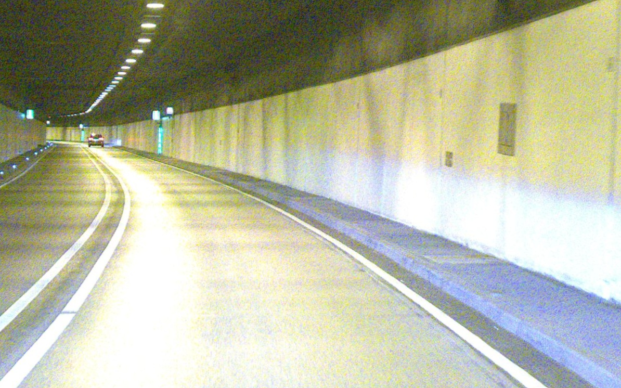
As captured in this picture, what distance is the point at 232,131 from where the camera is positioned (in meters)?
78.2

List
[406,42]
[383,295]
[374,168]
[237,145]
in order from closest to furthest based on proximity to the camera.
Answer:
[383,295], [406,42], [374,168], [237,145]

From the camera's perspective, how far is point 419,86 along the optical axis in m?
29.0

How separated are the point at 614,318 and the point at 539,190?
4.61m

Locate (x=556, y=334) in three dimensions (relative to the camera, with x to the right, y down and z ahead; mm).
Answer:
(1787, 1014, 13001)

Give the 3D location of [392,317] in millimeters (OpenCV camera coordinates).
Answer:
(698, 1042, 15152)

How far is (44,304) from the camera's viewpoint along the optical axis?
15.8 m

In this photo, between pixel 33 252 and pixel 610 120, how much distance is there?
9.42m

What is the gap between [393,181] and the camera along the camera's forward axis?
31999mm

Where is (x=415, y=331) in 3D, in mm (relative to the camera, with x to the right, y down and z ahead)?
(832, 1087, 14188)

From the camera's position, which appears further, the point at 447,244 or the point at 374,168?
the point at 374,168

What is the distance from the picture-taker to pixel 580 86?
1715cm

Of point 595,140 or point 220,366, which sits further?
point 595,140

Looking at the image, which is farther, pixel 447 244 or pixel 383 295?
pixel 447 244

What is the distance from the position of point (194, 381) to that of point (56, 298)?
5.76 m

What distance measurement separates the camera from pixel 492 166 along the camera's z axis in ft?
72.5

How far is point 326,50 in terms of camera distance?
44.5m

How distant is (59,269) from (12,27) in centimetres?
3886

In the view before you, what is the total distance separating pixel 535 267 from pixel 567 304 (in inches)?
134

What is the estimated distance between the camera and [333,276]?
19.6m

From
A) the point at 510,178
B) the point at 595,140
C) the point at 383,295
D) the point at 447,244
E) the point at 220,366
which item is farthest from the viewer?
the point at 447,244

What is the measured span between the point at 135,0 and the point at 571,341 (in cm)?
3345

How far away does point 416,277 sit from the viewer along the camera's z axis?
19.5 meters
